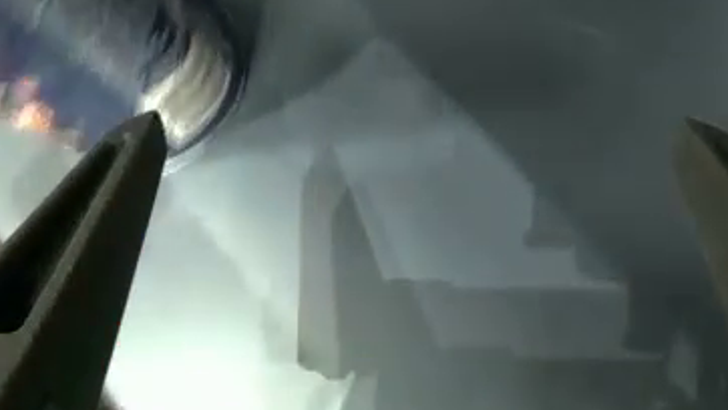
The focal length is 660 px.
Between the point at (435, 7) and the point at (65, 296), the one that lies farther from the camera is the point at (435, 7).
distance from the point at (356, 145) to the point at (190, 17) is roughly 66 millimeters
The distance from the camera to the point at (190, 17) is 185 millimeters.
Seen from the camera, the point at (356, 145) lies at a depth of 215 millimeters.
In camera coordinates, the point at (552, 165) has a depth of 205 millimeters.
